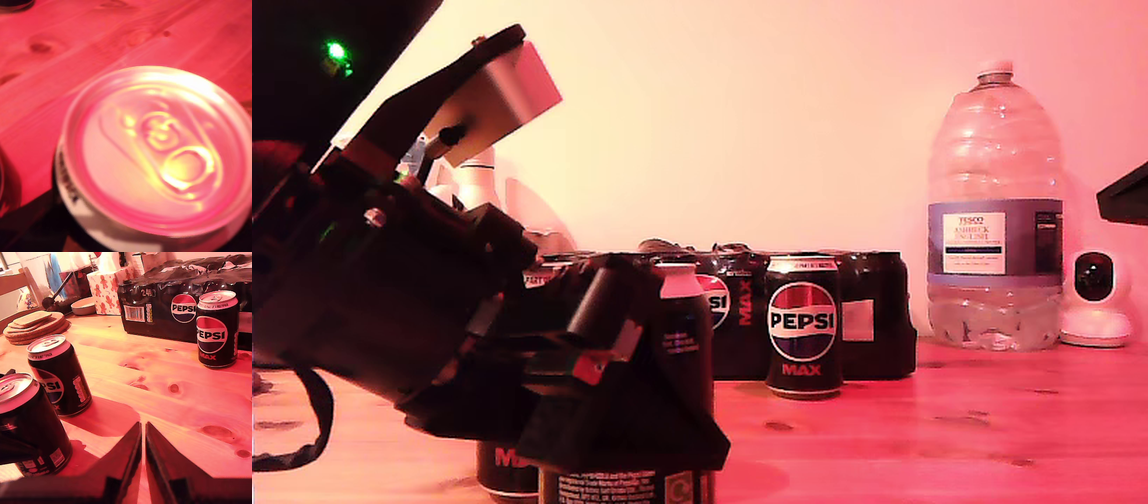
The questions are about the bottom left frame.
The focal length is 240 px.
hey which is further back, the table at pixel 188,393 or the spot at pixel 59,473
the table at pixel 188,393
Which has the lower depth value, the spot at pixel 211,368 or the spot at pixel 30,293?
the spot at pixel 211,368
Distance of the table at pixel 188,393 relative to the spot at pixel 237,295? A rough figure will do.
19 centimeters
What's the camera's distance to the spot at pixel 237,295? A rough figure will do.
39 centimeters
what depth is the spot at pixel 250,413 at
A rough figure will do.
30 centimeters
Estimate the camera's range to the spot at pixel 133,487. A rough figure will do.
10 centimeters
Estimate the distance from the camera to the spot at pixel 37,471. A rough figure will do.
28 centimeters
